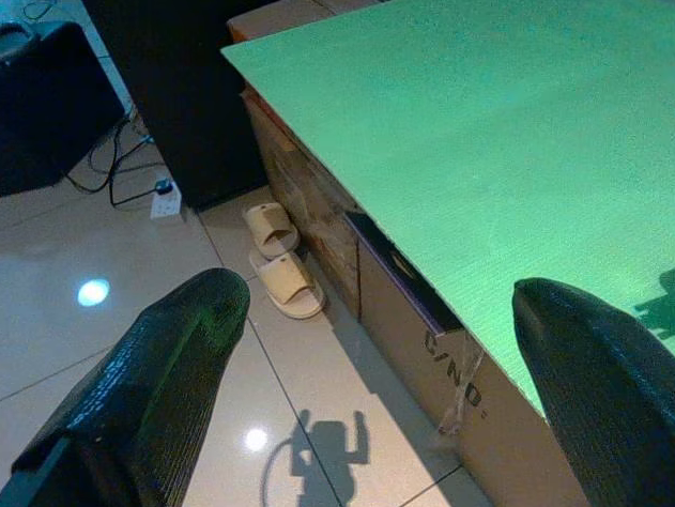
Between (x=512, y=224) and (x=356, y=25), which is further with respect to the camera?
(x=356, y=25)

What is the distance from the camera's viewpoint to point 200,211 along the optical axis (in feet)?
3.648

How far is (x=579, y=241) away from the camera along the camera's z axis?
0.898 feet

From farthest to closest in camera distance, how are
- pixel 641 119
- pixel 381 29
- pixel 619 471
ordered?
pixel 381 29, pixel 641 119, pixel 619 471

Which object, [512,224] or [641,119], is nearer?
[512,224]

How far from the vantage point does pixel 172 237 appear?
107.1 centimetres

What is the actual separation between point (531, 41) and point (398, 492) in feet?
2.213

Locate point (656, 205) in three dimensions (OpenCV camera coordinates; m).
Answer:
(0.212, -0.032, 0.291)

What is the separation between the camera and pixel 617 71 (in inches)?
15.80

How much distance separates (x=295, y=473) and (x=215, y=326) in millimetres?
757

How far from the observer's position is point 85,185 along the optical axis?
4.010ft

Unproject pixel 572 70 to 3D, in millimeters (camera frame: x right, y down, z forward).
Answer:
(219, -171, 406)

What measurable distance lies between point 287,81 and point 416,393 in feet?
1.854

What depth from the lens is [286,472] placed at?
751 mm

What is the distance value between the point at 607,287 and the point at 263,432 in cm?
68.3

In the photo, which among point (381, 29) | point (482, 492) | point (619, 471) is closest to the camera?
point (619, 471)

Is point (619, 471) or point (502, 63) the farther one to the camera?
point (502, 63)

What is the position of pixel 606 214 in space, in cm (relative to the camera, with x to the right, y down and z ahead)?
(17.7, -2.6, 28.8)

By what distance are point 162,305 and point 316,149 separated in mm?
279

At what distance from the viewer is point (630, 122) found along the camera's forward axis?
0.351m

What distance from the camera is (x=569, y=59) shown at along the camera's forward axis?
41.8 centimetres

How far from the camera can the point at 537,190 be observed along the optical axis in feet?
0.998

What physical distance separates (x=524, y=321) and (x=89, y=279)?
1.116 m
